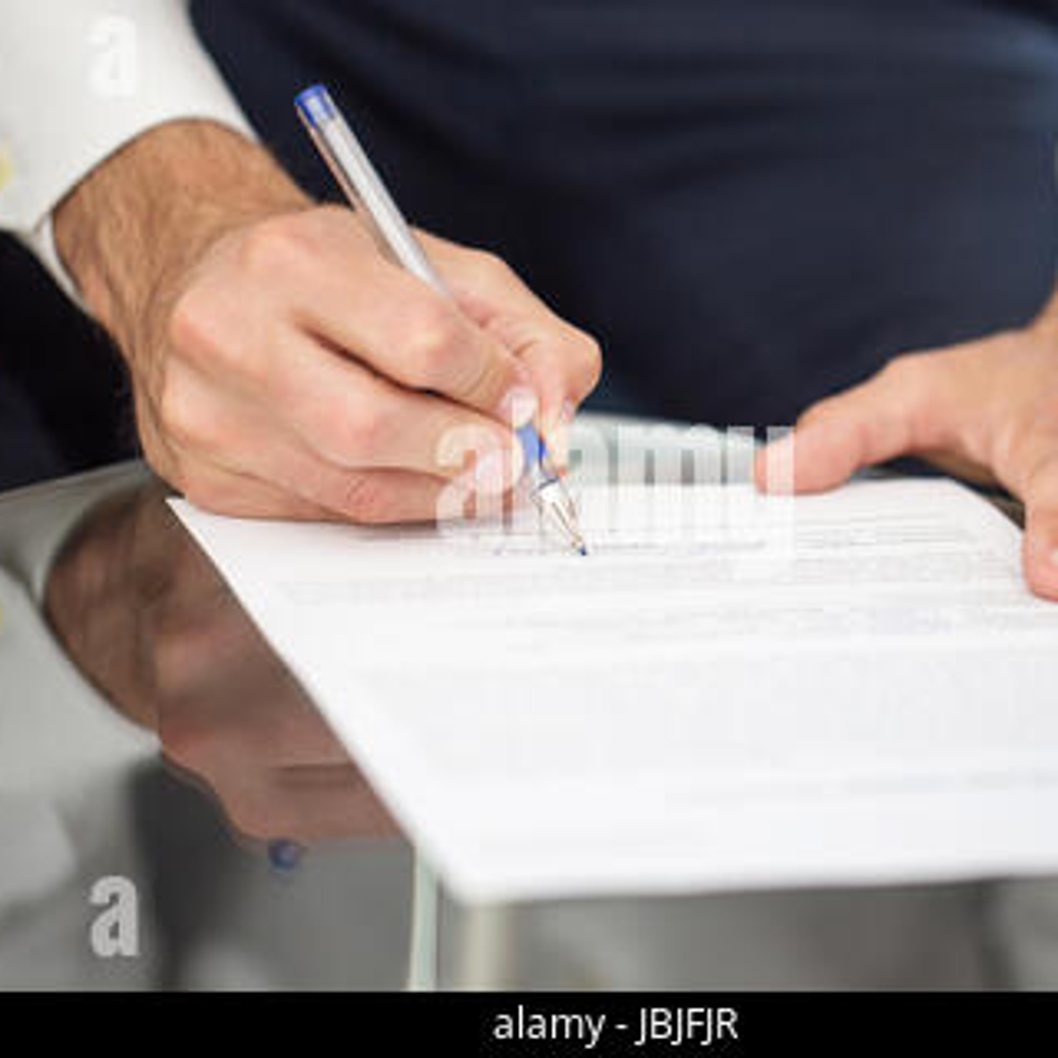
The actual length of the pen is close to 128mm.
